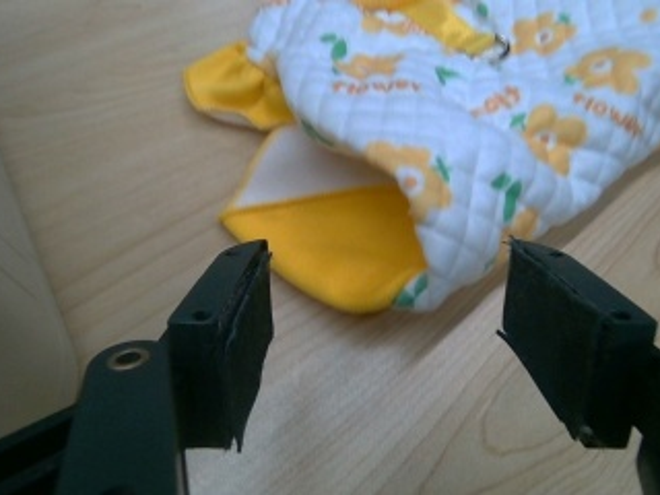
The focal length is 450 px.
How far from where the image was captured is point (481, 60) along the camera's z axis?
0.203m

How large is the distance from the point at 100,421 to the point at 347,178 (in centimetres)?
14.0

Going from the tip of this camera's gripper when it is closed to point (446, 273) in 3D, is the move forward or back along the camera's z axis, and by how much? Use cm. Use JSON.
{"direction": "forward", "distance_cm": 1.8}

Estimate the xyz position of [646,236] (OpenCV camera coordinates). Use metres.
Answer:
(0.127, -0.005, 0.175)

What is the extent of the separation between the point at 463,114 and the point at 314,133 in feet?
0.166

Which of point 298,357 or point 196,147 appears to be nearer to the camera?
point 298,357

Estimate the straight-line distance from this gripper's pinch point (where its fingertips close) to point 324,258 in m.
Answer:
0.053

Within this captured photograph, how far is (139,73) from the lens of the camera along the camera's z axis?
0.753 ft

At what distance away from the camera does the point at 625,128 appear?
161 mm

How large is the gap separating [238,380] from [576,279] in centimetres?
6.3

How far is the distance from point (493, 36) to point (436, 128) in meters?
0.107

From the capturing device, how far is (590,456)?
13.5cm

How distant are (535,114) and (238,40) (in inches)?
6.35

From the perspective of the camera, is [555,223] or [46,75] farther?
[46,75]

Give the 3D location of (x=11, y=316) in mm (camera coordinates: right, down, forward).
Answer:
(-79, 17, 112)

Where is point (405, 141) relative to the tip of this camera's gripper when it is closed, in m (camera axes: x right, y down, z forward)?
(0.010, -0.040, 0.022)

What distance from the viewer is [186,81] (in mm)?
214

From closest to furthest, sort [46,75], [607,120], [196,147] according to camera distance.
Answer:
1. [607,120]
2. [196,147]
3. [46,75]

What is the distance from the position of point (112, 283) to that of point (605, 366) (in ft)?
0.522

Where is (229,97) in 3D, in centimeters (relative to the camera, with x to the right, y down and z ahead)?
(-4.6, -6.8, 20.6)

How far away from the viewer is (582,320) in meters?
0.073

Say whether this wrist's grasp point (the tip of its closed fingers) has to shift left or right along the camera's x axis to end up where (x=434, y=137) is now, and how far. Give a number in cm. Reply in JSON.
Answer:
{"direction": "right", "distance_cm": 2.0}

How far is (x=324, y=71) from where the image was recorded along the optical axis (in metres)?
0.171

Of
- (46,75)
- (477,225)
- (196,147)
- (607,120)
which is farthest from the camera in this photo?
(46,75)

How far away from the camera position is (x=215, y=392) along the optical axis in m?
0.071

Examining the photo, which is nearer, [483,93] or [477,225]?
[477,225]

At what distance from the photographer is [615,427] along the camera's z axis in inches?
2.82
